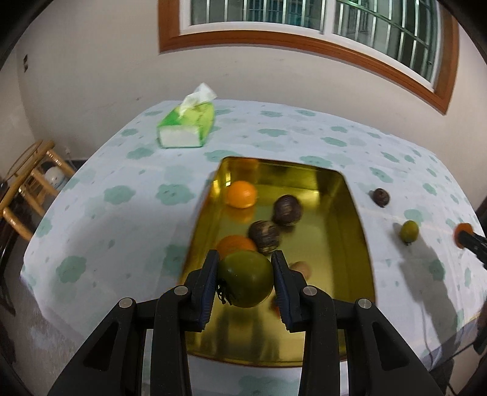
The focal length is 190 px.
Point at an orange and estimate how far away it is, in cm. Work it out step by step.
Pixel: (241, 194)
Opposite edges: (225, 195), (257, 195)
Size in the image = 257 - 225 = 32 px
True size ≈ 4.1 cm
Depth = focal length · true size / size in the image = 190 · 4.1 / 32 = 24.3 cm
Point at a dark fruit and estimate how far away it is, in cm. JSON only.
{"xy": [381, 197], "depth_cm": 26.3}
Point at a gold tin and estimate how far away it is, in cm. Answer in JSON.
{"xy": [353, 219], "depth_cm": 20.0}
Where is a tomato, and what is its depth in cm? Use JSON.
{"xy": [246, 280], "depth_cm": 9.8}
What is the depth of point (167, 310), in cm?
6.2
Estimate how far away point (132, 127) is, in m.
0.444
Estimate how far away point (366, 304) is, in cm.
6.0
